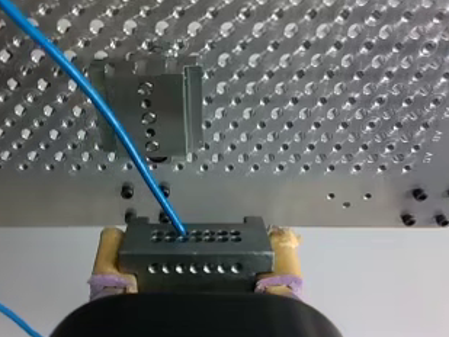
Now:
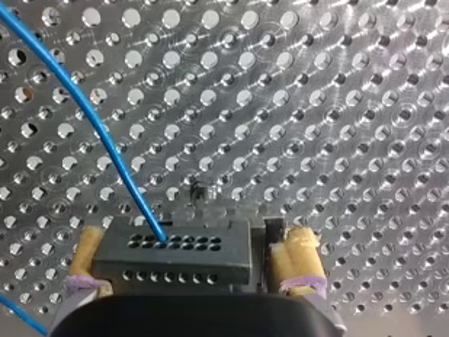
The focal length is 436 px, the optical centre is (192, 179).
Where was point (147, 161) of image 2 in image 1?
[106, 25]
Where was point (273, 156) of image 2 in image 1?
[227, 20]
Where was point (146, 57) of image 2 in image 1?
out of view
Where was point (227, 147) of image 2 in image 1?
[182, 11]
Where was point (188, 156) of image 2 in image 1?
[144, 19]
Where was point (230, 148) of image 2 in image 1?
[184, 12]
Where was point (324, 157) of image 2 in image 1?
[275, 22]
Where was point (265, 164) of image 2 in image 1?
[219, 29]
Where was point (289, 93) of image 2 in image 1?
out of view
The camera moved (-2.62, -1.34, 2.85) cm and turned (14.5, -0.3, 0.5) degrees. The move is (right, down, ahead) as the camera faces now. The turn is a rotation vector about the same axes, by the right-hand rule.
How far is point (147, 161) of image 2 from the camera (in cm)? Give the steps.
Match in image 1: (106, 25)
Lens distortion: small
Corrected for the turn = (106, 25) rotated by (-14.5, 0.3, -0.5) degrees = (112, 142)
Disparity in x = 112 − 147 = -35 px
Pixels from centre = 112 − 192 = -80 px
Depth = (focal length × move right − pixels from centre × move ahead) / disparity = (436 × (-2.62) − (-80) × 2.85) / (-35) = (-1142.32 − (-228)) / (-35) = -914.32 / (-35) = 26.1 cm
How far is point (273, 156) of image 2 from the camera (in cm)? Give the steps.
Match in image 1: (227, 20)
Lens distortion: small
Corrected for the turn = (227, 20) rotated by (-14.5, 0.3, -0.5) degrees = (226, 136)
Disparity in x = 226 − 273 = -47 px
Pixels from centre = 226 − 192 = 34 px
Depth = (focal length × move right − pixels from centre × move ahead) / disparity = (436 × (-2.62) − 34 × 2.85) / (-47) = (-1142.32 − 96.9) / (-47) = -1239.22 / (-47) = 26.4 cm
